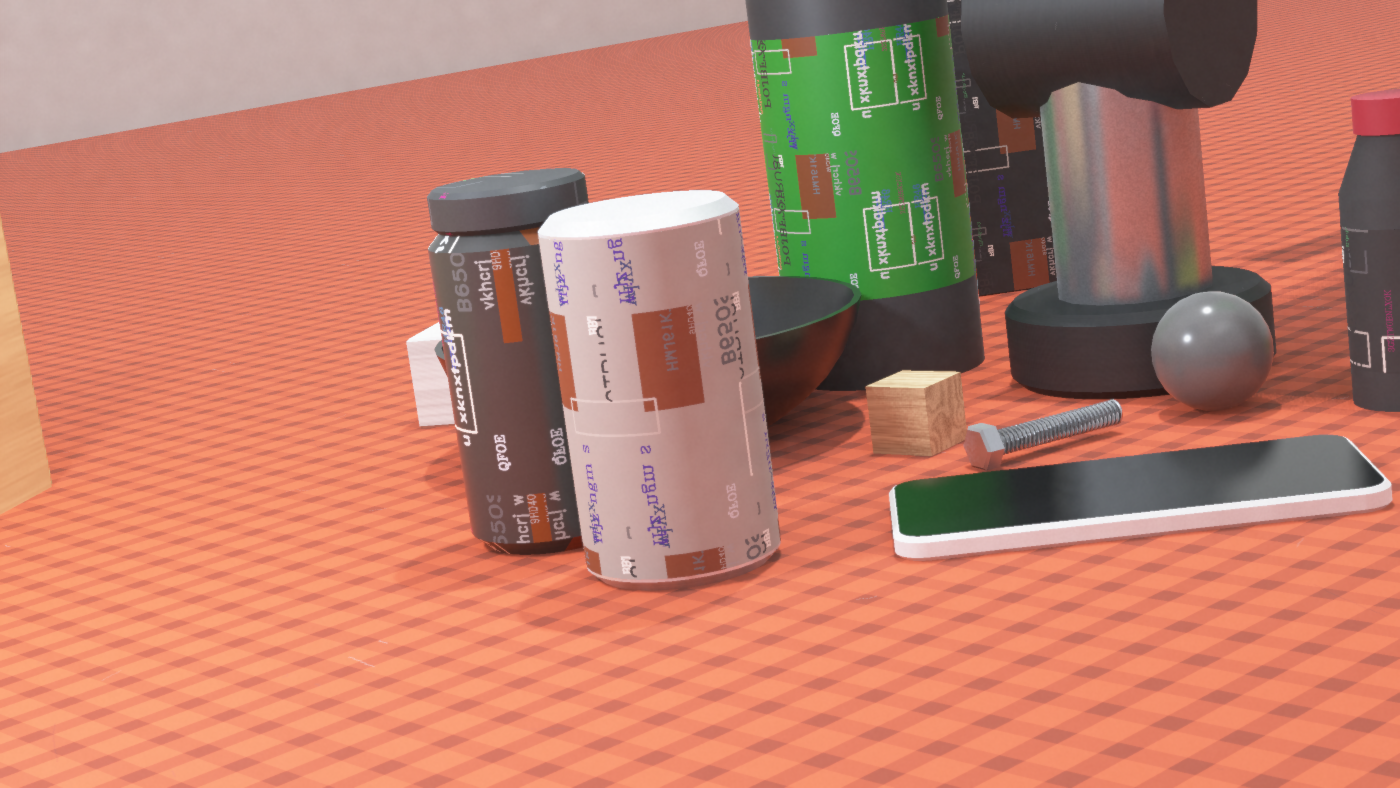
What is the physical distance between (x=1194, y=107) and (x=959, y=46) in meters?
0.264

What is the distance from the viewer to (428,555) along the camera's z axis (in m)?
0.829

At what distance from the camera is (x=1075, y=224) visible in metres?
0.942

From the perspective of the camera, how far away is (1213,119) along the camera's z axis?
183.1 cm

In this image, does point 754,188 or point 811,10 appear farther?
point 754,188

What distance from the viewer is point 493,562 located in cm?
80.8

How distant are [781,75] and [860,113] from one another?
3.9 cm

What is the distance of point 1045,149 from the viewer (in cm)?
95.3

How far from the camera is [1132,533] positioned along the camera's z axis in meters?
0.734

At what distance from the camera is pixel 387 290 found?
1.496m

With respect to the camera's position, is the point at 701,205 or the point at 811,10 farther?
the point at 811,10

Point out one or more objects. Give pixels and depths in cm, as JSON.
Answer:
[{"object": "phone", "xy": [1134, 497], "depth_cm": 75.3}, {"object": "jar", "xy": [505, 355], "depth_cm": 79.0}]

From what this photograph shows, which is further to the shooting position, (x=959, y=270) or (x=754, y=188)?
(x=754, y=188)

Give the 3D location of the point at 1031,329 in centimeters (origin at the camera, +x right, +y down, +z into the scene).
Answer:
(13.6, -2.6, 94.4)

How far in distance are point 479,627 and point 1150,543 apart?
0.704 ft

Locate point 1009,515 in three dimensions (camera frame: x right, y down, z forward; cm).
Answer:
(10.1, 4.0, 75.1)

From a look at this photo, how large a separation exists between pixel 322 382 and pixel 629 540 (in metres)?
0.490

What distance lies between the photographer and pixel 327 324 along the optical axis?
138.8cm
